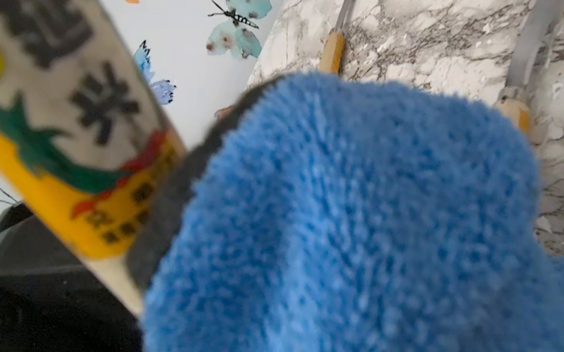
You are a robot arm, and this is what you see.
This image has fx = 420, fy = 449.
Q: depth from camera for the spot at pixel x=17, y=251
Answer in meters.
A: Around 0.127 meters
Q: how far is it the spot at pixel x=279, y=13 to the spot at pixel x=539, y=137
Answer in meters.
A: Around 0.544 meters
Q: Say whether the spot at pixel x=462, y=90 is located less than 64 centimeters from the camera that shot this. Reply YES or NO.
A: YES
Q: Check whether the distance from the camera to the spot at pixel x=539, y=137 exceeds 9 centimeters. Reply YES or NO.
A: YES
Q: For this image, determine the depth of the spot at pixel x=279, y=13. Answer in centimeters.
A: Around 68.5 centimeters
